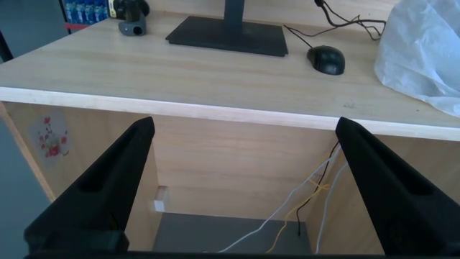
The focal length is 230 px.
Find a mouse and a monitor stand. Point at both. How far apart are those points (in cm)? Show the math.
Mouse: pixel (326, 57), depth: about 36.8 cm
Monitor stand: pixel (227, 34), depth: about 45.5 cm
Offset across the image: about 17.4 cm
Depth offset = 45.5 - 36.8 = 8.7 cm
Straight-line distance = sqrt(offset across the image^2 + depth offset^2) = sqrt(17.4^2 + 8.7^2) = 19.5 cm
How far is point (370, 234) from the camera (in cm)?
68.4
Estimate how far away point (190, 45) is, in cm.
41.9
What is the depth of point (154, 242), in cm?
103.3
